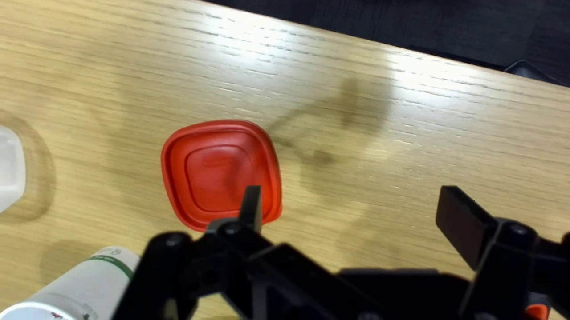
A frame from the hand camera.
pixel column 169, row 203 further than 700mm from cam
True or false? -> false
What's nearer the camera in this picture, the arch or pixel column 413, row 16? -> I'd need a view that shows the arch, and this one doesn't.
Give a pixel on the wood-grained table, and its distance along the optical axis in mm. -> column 111, row 89, 312mm
At which pixel can you see the red lid, and how far away, in mm? -> column 216, row 173, 324mm
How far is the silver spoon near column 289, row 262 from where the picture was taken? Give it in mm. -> This image doesn't seem to have a silver spoon in it.
Please determine how far apart pixel column 407, row 184 and pixel column 240, row 135 are. Give it in mm. -> about 166mm
